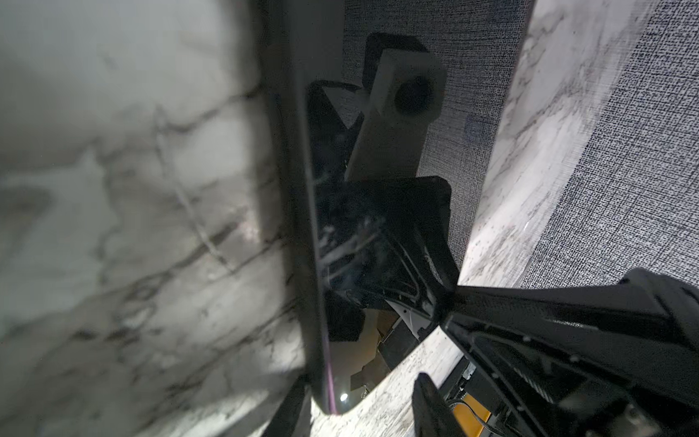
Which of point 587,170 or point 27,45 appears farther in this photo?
point 587,170

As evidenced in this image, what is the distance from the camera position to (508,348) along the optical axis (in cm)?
12.0

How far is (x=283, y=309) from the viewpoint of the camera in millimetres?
72

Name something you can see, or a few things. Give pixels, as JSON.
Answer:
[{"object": "phone", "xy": [338, 217]}]

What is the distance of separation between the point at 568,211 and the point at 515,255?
28.5 cm

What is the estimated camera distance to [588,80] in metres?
0.23

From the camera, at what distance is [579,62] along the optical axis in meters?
0.19

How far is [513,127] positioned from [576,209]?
0.52 metres

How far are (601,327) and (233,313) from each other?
135 millimetres

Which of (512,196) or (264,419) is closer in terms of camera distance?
(264,419)

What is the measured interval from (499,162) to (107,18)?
0.526 ft

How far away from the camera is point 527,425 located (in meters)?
0.11

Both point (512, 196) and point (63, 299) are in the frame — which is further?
point (512, 196)

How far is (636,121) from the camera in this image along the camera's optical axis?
0.44m

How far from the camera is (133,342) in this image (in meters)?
0.05

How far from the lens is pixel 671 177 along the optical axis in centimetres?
42.8

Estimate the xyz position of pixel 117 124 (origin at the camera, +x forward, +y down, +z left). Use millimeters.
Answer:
(36, -11, 29)

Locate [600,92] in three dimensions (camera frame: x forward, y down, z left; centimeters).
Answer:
(31.0, -13.3, -28.4)
